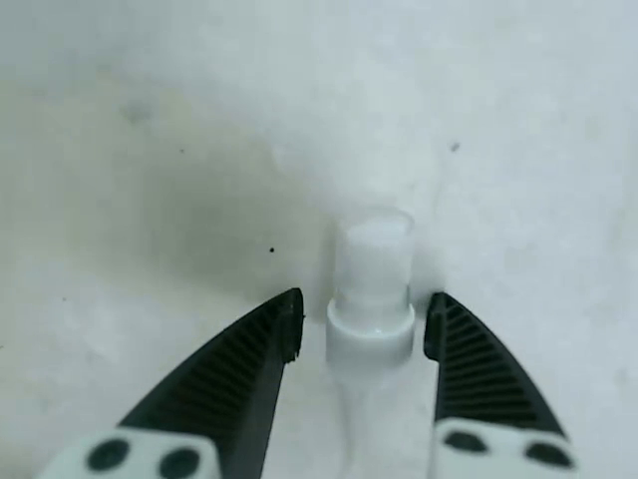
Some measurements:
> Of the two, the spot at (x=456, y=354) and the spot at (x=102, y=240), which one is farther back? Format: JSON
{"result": "spot at (x=102, y=240)"}
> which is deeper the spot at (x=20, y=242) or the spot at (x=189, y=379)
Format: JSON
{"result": "spot at (x=20, y=242)"}
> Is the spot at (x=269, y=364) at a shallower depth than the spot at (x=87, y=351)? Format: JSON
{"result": true}
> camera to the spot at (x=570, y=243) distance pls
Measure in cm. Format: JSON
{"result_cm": 11.7}
